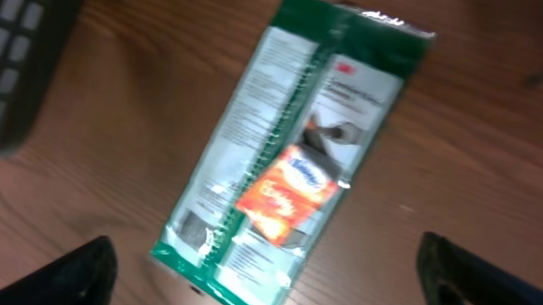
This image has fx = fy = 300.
(1) How far into the scene is the point at <195, 242>, counting from the camera?
Solution: 29.2 cm
(2) farther from camera: the point at <57, 74> or the point at <271, 176>?
Solution: the point at <57, 74>
(3) Is the point at <423, 299> set back farther from the camera than the point at <194, 105>?
Solution: no
(4) depth from camera for the point at <186, 211>
Solution: 29.7 cm
(5) How far does the point at <226, 65> lie from the point of view of this shot?
Solution: 30.8 cm
